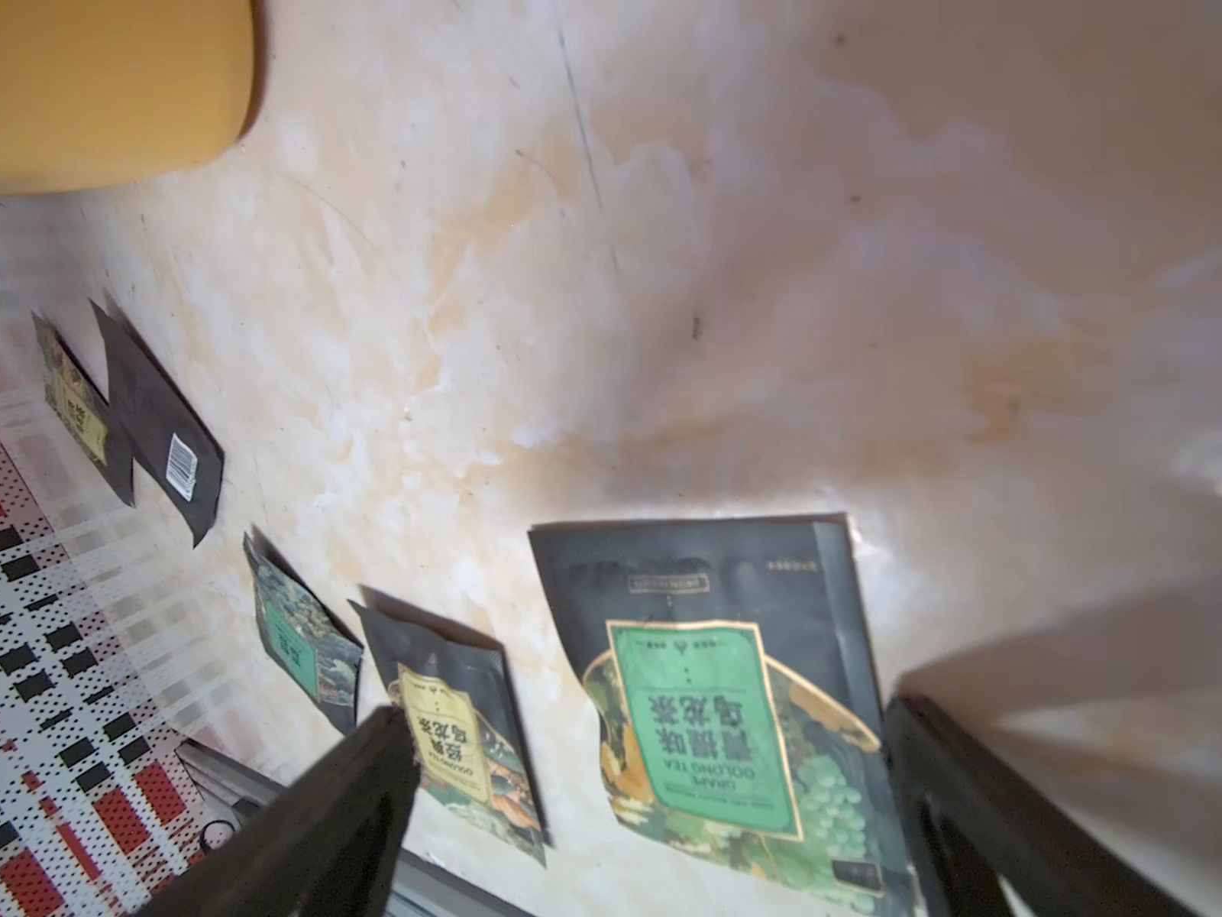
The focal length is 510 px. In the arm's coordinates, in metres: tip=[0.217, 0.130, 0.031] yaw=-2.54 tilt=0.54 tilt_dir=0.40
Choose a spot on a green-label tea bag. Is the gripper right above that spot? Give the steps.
Green-label tea bag: at (711, 628)
Where the gripper would land: (708, 651)
Gap right in the picture ≈ 0.000 m
Gap up in the picture ≈ 0.006 m
Picture right, in the arm's axes = (cos(yaw), sin(yaw)) = (cos(-2.54), sin(-2.54)) = (-0.824, -0.566)
Picture up, in the arm's axes = (-sin(yaw), cos(yaw)) = (0.566, -0.824)
Move = gap right × picture right + gap up × picture up = 0.000 × (-0.824, -0.566) + 0.006 × (0.566, -0.824) = (0.003, -0.005) m
Target = tip + move = (0.217, 0.130) + (0.003, -0.005) = (0.220, 0.125) m
Distance to move = √(0.003² + (-0.005)²) = 0.006 m
Lined up (within 0.02 m)? 0.006 < 0.02, so yes
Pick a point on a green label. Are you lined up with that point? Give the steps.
Green label: at (696, 685)
Where the gripper would land: (708, 651)
Gap right in the picture ≈ -0.003 m
Gap up in the picture ≈ -0.011 m
Picture right, in the arm's axes = (cos(yaw), sin(yaw)) = (cos(-2.54), sin(-2.54)) = (-0.824, -0.566)
Picture up, in the arm's axes = (-sin(yaw), cos(yaw)) = (0.566, -0.824)
Move = gap right × picture right + gap up × picture up = -0.003 × (-0.824, -0.566) + (-0.011) × (0.566, -0.824) = (-0.004, 0.011) m
Target = tip + move = (0.217, 0.130) + (-0.004, 0.011) = (0.213, 0.141) m
Distance to move = √((-0.004)² + 0.011²) = 0.012 m
Lined up (within 0.02 m)? 0.012 < 0.02, so yes
